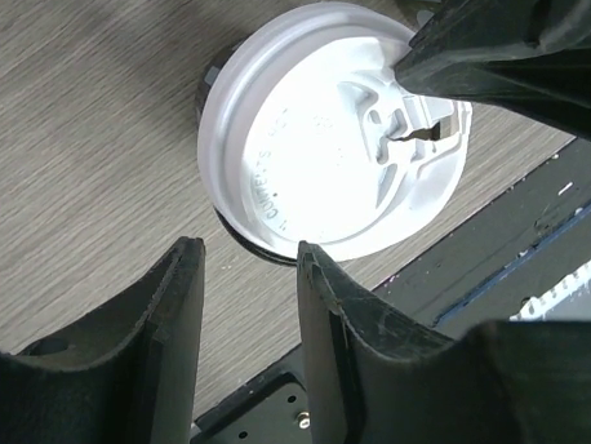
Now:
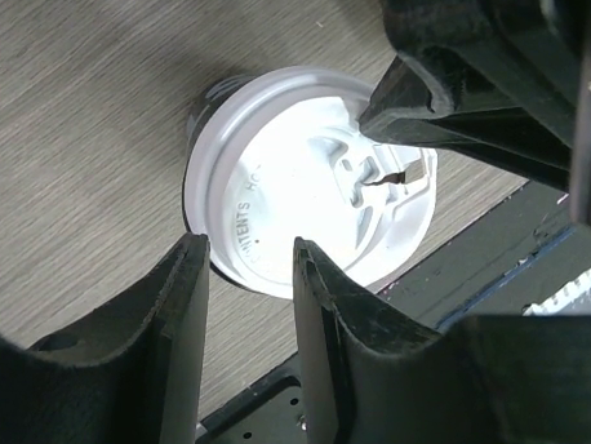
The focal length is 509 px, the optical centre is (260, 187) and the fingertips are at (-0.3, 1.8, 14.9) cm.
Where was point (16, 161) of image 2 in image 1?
[0, 145]
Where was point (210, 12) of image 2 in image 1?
out of view
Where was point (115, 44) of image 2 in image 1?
[108, 20]
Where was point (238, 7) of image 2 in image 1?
out of view
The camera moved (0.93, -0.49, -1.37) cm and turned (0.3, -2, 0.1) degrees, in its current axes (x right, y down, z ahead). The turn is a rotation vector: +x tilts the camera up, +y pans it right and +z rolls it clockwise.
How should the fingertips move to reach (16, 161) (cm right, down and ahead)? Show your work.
Same point in image 1: (0, 145)
Lens distortion: small, but the point shifts too little to triangulate reliably
Depth ≈ 24.9 cm
Right of the camera ≈ -12.1 cm
Down from the camera ≈ -1.3 cm
Offset = (right, down, depth) - fingertips = (-12.1, -1.3, 24.9) - (-0.3, 1.8, 14.9) = (-11.8, -3.1, 10.0) cm
Would closing now pinch that exact spot? no
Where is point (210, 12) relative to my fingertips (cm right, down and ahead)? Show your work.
Same point in image 1: out of view, so can't triangulate
Depth ≈ 24.8 cm
Right of the camera = (x - centre x) · depth / focal length = (210 - 260) · 24.8 / 509 = -2.4 cm
Down from the camera = (y - centre y) · depth / focal length = (12 - 187) · 24.8 / 509 = -8.5 cm
Offset = (right, down, depth) - fingertips = (-2.4, -8.5, 24.8) - (-0.3, 1.8, 14.9) = (-2.1, -10.3, 9.9) cm
Would closing now pinch that exact spot? no
